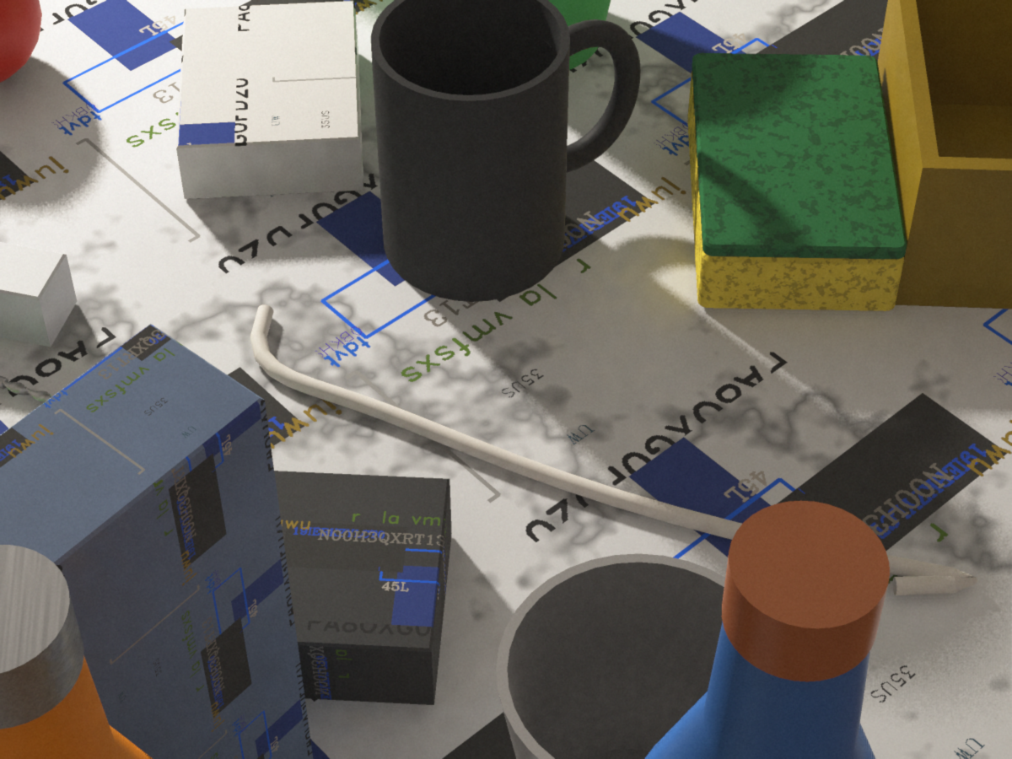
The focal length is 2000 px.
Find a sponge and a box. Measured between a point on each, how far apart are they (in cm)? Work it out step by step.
Sponge: at (793, 183), depth ~ 74.1 cm
Box: at (270, 100), depth ~ 78.4 cm
Offset across the image ~ 20.3 cm
Depth offset = 78.4 - 74.1 = 4.3 cm
Total distance = sqrt(offset across the image**2 + depth offset**2) = sqrt(20.3**2 + 4.3**2) = 20.8 cm
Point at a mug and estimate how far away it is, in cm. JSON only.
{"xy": [483, 150], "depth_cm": 69.3}
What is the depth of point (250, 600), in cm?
52.7
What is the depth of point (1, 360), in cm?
72.6
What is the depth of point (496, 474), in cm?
68.9
